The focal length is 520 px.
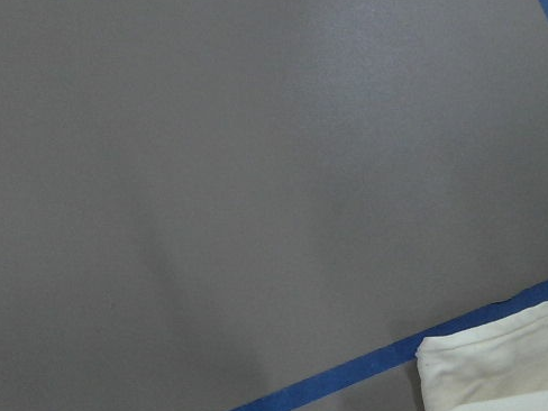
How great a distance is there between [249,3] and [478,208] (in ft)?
0.50

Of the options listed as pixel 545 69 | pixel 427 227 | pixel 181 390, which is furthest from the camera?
pixel 545 69

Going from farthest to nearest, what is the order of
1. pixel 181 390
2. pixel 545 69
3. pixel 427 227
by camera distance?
1. pixel 545 69
2. pixel 427 227
3. pixel 181 390

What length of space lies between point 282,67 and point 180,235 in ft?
0.32

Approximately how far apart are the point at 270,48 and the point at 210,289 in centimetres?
12.2

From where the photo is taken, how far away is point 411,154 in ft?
0.84

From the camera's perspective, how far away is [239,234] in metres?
0.24

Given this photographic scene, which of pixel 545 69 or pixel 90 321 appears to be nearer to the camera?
pixel 90 321

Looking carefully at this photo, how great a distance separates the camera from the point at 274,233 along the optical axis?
0.793ft

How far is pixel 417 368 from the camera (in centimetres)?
23.3

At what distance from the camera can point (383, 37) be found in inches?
10.57

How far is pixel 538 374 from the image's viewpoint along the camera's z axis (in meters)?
0.23

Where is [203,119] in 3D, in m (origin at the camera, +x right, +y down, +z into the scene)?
(-0.033, -0.041, 0.252)

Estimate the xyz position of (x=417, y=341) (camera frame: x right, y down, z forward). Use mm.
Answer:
(66, 63, 235)

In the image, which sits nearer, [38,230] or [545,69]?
[38,230]

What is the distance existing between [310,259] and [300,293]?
0.02 metres

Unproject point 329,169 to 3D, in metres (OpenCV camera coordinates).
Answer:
(0.027, -0.018, 0.251)

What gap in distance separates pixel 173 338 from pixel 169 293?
0.064 feet

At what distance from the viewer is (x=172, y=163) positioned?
0.25m

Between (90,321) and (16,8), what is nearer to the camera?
(90,321)

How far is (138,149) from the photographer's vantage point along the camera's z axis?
0.810 feet

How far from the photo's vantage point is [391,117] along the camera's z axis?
259 millimetres

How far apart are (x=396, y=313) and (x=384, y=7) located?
15.7 cm
